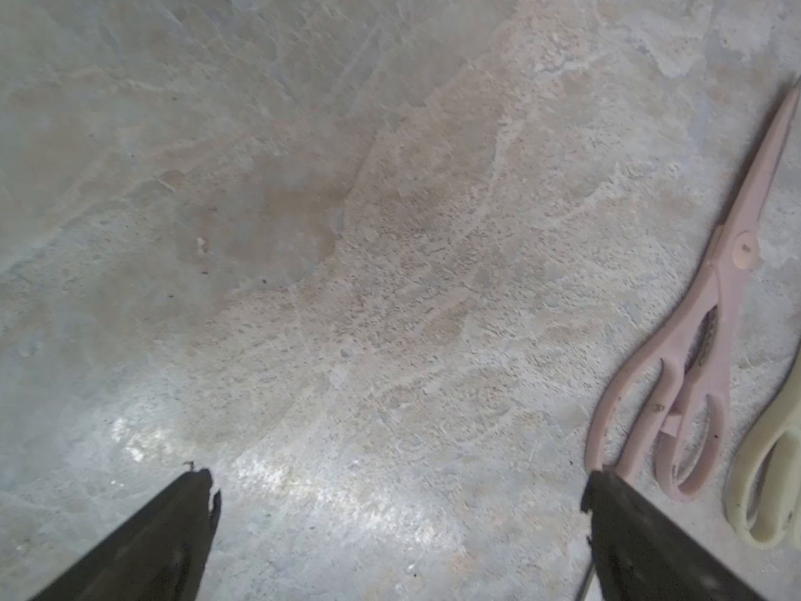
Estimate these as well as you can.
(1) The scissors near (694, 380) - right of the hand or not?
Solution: Yes.
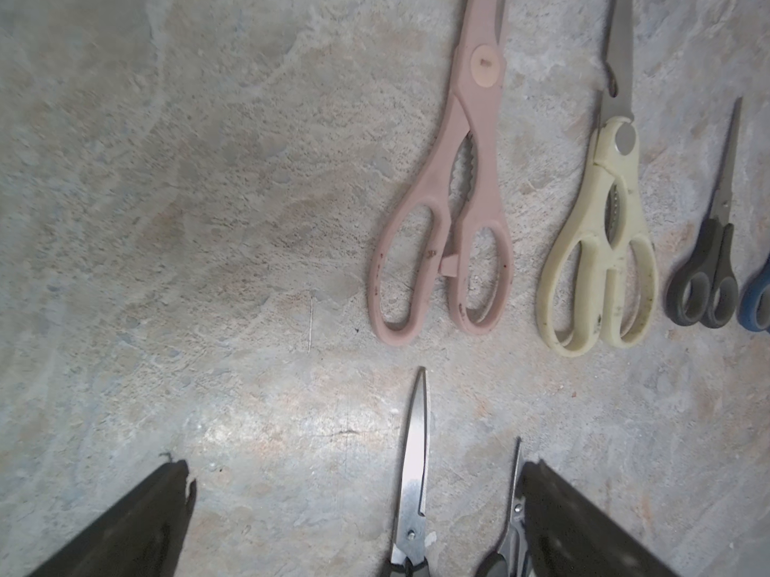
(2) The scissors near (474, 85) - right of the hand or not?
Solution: Yes.
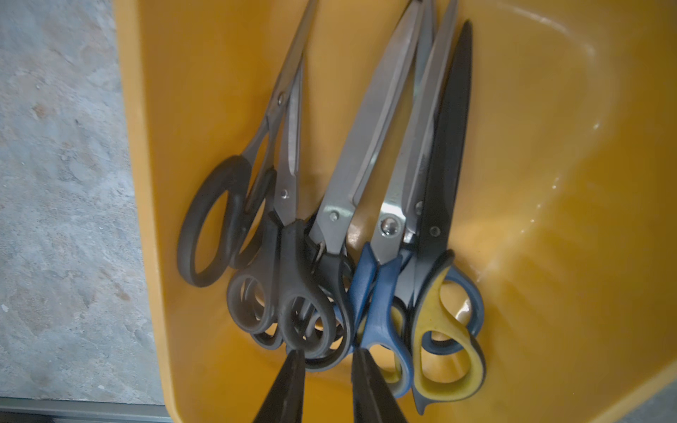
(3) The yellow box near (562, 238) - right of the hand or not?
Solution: Yes.
